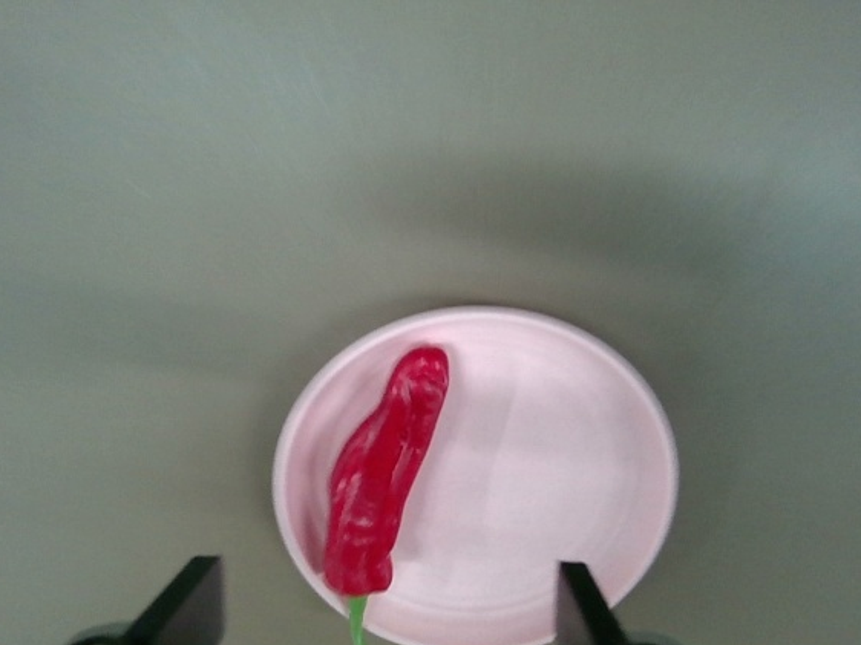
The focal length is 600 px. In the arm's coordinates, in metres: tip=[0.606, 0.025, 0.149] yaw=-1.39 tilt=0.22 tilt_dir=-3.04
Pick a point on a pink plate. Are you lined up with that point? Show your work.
Pink plate: pixel (550, 466)
Spot straight below the gripper: (409, 428)
Error right in the image ≈ 0.071 m
Error up in the image ≈ -0.030 m
Image right, in the arm's axes = (cos(yaw), sin(yaw)) = (cos(-1.39), sin(-1.39)) = (0.180, -0.984)
Image up, in the arm's axes = (-sin(yaw), cos(yaw)) = (0.984, 0.180)
Move = error right × image right + error up × image up = 0.071 × (0.180, -0.984) + (-0.030) × (0.984, 0.180) = (-0.017, -0.075) m
Goal = tip + move = (0.606, 0.025) + (-0.017, -0.075) = (0.589, -0.050) m
Distance to move = √((-0.017)² + (-0.075)²) = 0.077 m
Lined up (within 0.02 m)? 0.077 ≥ 0.02, so no
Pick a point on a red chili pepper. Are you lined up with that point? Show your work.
Red chili pepper: pixel (380, 458)
Spot straight below the gripper: (409, 428)
Error right in the image ≈ -0.014 m
Error up in the image ≈ -0.015 m
Image right, in the arm's axes = (cos(yaw), sin(yaw)) = (cos(-1.39), sin(-1.39)) = (0.180, -0.984)
Image up, in the arm's axes = (-sin(yaw), cos(yaw)) = (0.984, 0.180)
Move = error right × image right + error up × image up = -0.014 × (0.180, -0.984) + (-0.015) × (0.984, 0.180) = (-0.017, 0.011) m
Goal = tip + move = (0.606, 0.025) + (-0.017, 0.011) = (0.589, 0.036) m
Distance to move = √((-0.017)² + 0.011²) = 0.02025 m
Lined up (within 0.02 m)? 0.02025 ≥ 0.02, so no
